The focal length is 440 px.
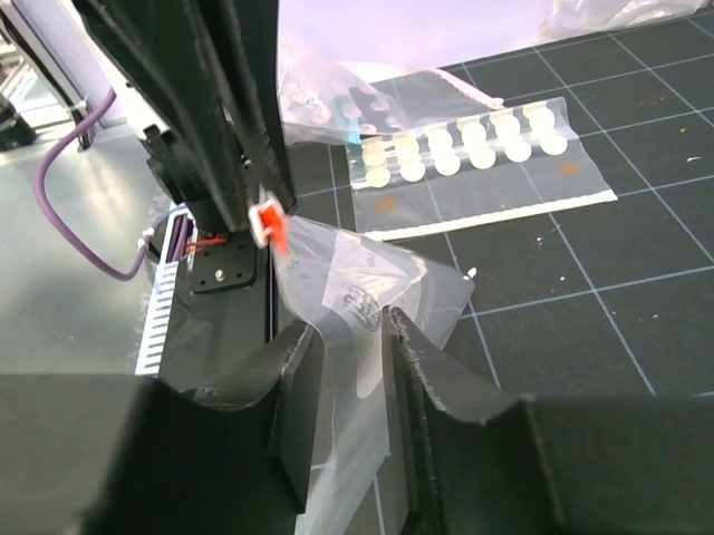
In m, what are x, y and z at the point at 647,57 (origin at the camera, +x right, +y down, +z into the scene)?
(0.389, -0.283, 0.582)

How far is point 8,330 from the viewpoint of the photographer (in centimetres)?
47.3

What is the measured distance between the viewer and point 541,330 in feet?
1.208

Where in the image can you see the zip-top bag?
(357, 295)

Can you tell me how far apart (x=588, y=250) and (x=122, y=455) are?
17.55 inches

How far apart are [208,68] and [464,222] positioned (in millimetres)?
387

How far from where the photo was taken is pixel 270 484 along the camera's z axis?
0.219 feet

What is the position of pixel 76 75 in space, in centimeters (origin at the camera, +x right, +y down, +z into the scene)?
(-42.5, -28.9, 65.1)

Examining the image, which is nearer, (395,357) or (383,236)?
(395,357)

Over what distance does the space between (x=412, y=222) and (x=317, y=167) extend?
16.0 cm

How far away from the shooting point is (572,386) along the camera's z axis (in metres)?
0.336

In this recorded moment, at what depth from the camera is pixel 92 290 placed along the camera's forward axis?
0.488m

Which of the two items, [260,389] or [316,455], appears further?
[316,455]

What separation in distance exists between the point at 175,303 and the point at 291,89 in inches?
11.90

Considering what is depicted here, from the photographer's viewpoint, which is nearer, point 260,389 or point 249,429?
point 249,429

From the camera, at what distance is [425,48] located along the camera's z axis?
2.223ft

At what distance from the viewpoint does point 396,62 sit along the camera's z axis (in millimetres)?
691

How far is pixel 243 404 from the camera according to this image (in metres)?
0.062
